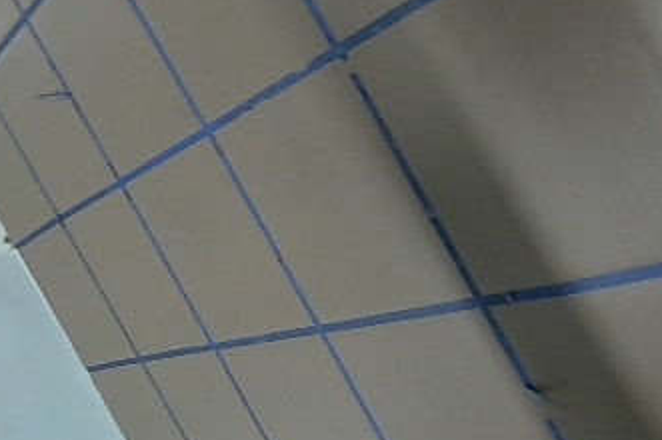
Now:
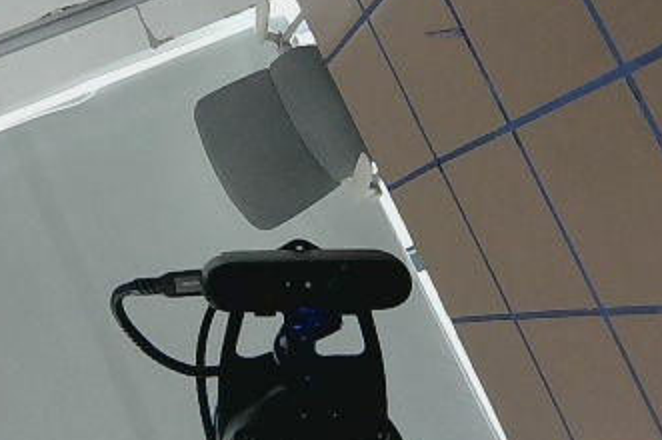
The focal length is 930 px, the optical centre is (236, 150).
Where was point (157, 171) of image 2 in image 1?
out of view
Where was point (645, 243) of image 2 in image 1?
[239, 282]
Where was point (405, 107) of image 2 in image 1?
[23, 166]
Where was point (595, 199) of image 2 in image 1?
[196, 245]
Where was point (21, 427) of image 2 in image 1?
out of view
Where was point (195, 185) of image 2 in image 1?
out of view
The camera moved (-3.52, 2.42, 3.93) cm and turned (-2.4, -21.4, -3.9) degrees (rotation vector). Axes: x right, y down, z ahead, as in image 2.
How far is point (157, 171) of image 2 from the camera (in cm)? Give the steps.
In image 1: out of view, so can't triangulate
Depth by eye ≈ 273.2 cm
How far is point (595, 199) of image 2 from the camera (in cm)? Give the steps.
In image 1: (196, 245)
Lens distortion: small
Corrected for the turn = (196, 245) rotated by (2.4, 21.4, 3.9) degrees = (549, 219)
Parallax in x = 549 − 595 = -46 px
Pixels from centre = 549 − 236 = 313 px
Depth = (focal length × move right − pixels from centre × move ahead) ÷ parallax = (930 × (-3.52) − 313 × 3.93) ÷ (-46) = (-3273.6 − 1230.09) ÷ (-46) = -4503.69 ÷ (-46) = 97.9 cm
